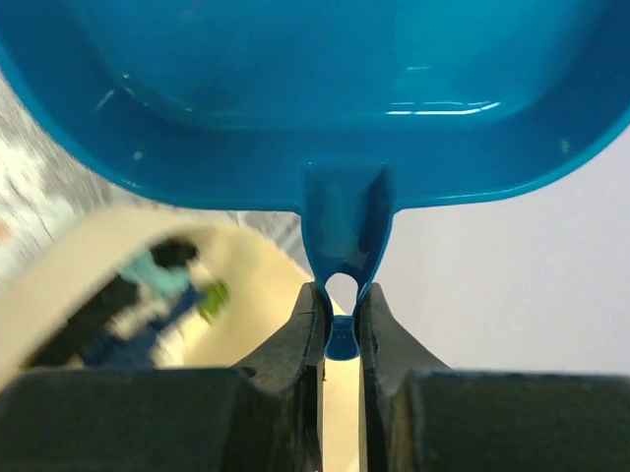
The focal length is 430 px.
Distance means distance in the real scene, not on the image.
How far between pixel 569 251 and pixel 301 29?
321mm

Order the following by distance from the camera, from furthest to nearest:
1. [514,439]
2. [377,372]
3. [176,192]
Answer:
[176,192] → [377,372] → [514,439]

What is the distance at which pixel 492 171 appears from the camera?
0.093 m

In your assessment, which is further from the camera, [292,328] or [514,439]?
[292,328]

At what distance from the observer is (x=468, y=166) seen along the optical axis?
0.095 m

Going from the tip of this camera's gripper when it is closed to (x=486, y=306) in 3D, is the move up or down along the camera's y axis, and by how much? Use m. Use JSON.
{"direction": "down", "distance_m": 0.040}

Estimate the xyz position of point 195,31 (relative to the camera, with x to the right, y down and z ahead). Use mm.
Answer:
(-26, -45, 96)

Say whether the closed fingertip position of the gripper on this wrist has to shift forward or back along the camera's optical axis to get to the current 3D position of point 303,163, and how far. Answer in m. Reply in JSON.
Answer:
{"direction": "back", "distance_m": 0.049}

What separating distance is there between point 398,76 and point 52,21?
7.1 centimetres

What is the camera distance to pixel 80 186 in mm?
407

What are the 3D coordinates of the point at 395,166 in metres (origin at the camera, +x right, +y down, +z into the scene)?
(0.019, -0.016, 0.098)

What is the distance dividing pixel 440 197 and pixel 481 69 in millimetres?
33

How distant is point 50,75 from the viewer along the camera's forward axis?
80mm

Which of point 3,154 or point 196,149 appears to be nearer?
point 196,149

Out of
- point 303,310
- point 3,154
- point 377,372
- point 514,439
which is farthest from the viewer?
point 3,154

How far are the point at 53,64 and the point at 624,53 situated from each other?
10.7 centimetres

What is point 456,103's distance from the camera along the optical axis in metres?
0.102

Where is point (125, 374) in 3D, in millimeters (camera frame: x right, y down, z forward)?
(-15, 11, 36)

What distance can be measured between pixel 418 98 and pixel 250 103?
0.134ft

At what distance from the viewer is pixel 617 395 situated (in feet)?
0.102

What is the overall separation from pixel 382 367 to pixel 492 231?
363 mm

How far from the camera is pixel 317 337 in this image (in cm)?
9.6

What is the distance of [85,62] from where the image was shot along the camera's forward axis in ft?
0.293

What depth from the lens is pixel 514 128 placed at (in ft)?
0.320

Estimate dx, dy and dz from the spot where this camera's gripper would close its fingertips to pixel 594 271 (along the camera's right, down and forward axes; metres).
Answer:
(0.203, 0.007, 0.160)

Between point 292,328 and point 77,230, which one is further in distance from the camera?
point 77,230

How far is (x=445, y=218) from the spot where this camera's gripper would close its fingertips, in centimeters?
33.3
